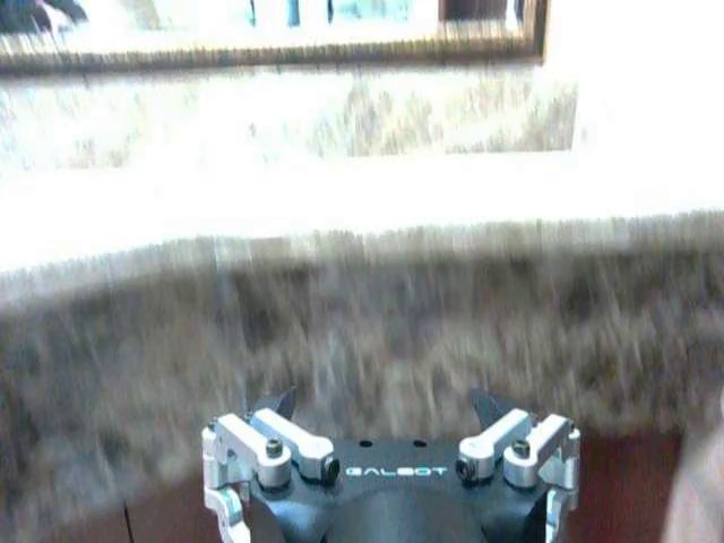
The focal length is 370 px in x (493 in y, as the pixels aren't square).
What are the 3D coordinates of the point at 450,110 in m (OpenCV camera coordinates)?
(0.140, -0.204, 0.596)

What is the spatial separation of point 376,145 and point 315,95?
11.3cm

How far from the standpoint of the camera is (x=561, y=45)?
590 mm

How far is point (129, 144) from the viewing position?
58.9 cm

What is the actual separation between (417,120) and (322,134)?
0.155 metres

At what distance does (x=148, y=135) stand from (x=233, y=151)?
13.5cm

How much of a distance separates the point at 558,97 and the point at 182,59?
59.9cm

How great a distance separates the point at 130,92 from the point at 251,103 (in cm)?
18.6

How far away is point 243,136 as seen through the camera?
23.39 inches

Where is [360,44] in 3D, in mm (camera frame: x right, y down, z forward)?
(-7, -270, 567)

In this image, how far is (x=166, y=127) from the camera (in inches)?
23.13

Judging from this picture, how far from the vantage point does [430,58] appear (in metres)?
0.577

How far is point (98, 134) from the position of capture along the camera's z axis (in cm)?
58.3

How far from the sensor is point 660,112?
0.517 m

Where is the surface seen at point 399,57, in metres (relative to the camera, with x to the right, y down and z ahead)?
(0.055, -0.259, 0.575)

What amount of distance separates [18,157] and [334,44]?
20.40 inches

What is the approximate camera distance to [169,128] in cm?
58.8

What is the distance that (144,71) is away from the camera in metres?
0.565
